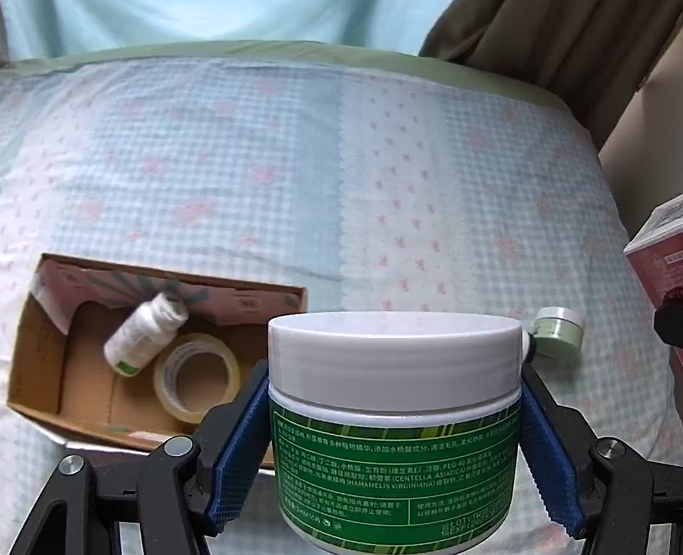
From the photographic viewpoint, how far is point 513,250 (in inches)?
20.88

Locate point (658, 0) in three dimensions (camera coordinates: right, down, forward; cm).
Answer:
(61.5, -56.8, 45.8)

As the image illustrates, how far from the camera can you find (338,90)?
63.3 centimetres

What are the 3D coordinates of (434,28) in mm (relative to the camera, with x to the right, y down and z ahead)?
(184, -537, 721)

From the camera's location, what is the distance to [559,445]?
73 mm

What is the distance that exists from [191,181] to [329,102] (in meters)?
0.26

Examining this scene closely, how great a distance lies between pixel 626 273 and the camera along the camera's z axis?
21.11 inches

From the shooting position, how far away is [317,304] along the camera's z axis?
0.47 metres

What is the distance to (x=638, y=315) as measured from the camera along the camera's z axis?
0.50 m

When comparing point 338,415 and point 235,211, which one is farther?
point 235,211

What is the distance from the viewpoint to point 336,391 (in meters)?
0.08

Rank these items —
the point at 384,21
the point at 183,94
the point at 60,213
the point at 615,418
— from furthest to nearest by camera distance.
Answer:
the point at 384,21
the point at 183,94
the point at 60,213
the point at 615,418

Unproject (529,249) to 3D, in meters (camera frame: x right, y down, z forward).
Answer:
(0.272, -0.040, 0.533)

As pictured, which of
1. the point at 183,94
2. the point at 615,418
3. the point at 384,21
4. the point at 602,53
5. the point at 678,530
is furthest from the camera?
the point at 384,21

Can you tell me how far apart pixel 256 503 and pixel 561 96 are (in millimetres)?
999

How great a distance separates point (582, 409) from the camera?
0.43m

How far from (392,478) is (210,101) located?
0.66m

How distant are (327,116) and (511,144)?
321mm

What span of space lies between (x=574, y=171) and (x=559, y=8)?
1.152 ft

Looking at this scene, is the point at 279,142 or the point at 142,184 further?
the point at 279,142

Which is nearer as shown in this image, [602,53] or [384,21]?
[602,53]

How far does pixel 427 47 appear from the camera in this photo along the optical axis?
772mm

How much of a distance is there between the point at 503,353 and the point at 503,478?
0.113 ft
